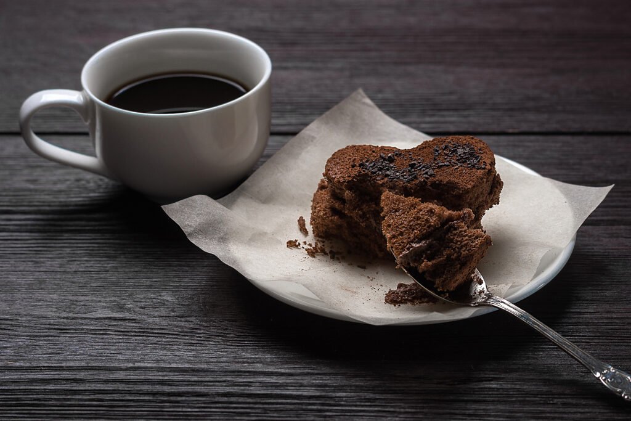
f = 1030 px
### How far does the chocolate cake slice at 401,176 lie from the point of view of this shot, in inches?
17.3 in from the camera.

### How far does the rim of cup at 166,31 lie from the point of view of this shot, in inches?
20.2 in from the camera.

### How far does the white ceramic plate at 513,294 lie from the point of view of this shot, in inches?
16.2 in from the camera.

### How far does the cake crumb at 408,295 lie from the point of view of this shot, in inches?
16.6 in from the camera.

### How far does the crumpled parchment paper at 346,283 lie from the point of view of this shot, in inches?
17.1 in from the camera.

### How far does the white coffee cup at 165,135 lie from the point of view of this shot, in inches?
18.2 in from the camera.

